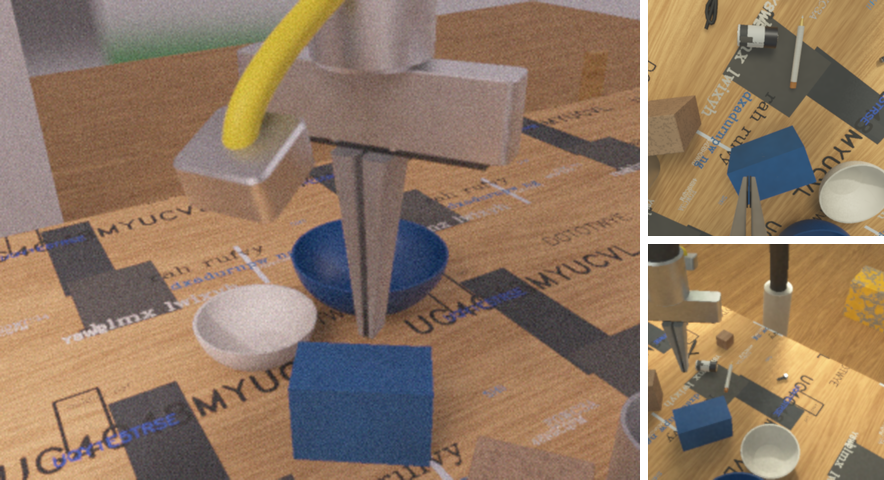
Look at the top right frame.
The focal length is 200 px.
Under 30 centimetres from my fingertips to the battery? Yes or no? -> yes
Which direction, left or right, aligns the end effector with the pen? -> Right, judging by the image.
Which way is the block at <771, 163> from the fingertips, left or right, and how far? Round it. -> About 3 centimetres right.
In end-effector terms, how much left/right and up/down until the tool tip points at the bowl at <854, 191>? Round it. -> 19 centimetres right and 13 centimetres down in the gripper's own frame.
